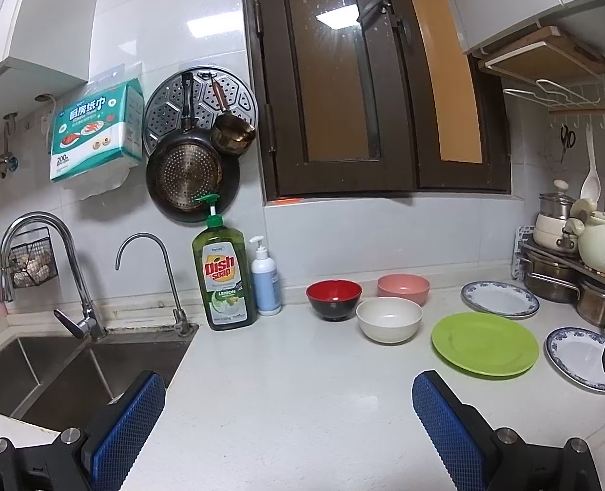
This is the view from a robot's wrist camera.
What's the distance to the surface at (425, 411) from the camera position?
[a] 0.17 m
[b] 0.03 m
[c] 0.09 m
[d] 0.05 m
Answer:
[c]
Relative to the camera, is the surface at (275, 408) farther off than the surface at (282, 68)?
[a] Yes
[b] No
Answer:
[b]
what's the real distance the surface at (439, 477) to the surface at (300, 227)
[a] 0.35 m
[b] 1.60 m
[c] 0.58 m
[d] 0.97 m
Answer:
[c]
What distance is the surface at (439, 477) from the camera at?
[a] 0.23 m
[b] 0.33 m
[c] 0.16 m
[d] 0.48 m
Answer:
[a]
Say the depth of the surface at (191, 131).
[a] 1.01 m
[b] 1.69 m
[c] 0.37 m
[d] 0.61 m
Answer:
[d]
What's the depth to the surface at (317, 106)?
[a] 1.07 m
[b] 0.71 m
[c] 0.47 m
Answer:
[b]
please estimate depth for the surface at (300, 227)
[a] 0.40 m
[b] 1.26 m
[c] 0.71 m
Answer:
[c]
